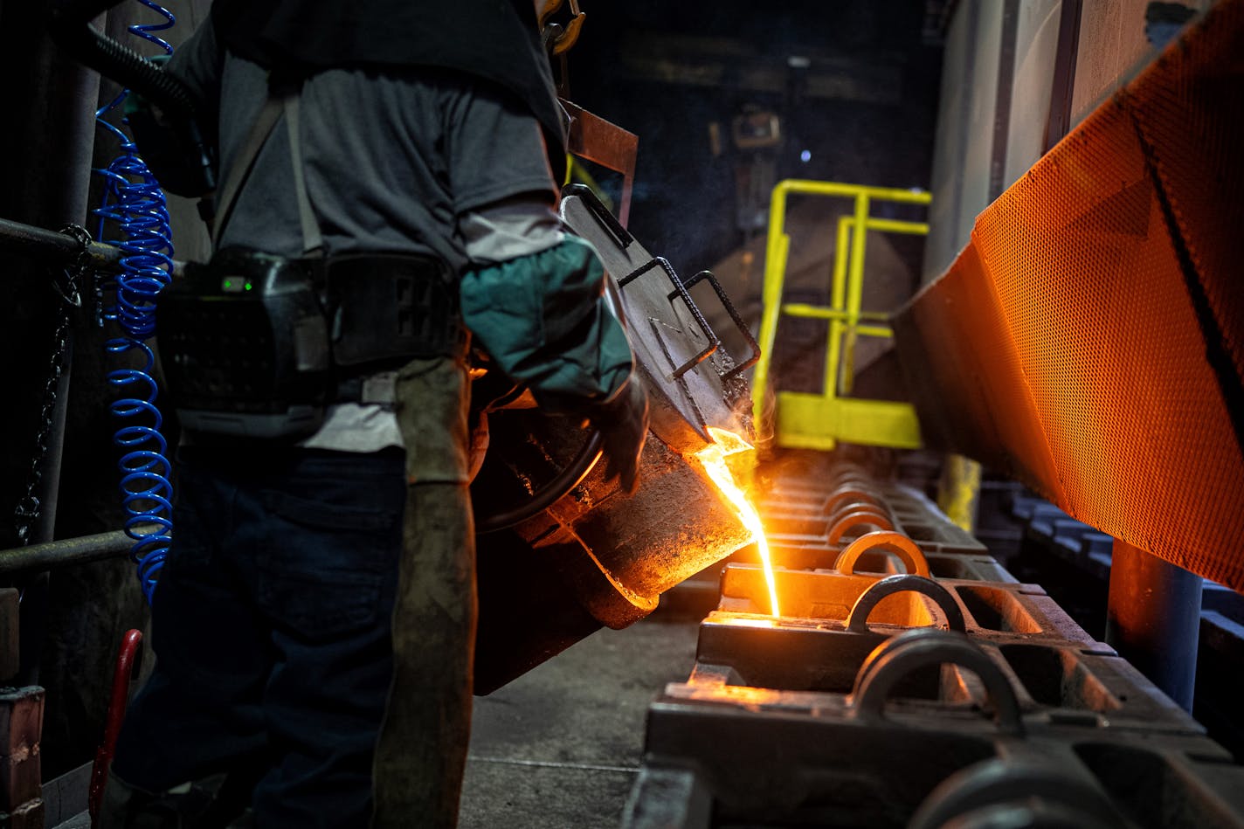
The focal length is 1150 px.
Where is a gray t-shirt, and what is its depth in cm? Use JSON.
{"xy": [381, 177], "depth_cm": 145.4}
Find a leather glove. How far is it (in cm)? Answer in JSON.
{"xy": [622, 432], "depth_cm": 164.4}
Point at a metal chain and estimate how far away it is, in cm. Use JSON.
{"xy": [53, 378], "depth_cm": 197.7}
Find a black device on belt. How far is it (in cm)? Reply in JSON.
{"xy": [295, 335], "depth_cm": 140.5}
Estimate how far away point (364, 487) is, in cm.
142.8
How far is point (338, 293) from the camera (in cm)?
143.0
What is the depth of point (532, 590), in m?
2.08
